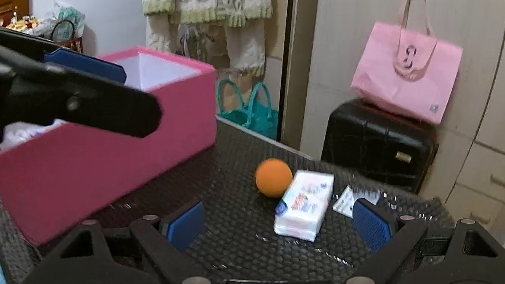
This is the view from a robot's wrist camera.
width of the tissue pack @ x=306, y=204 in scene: 5 cm
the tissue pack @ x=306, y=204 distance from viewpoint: 26 cm
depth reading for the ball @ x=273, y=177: 29 cm
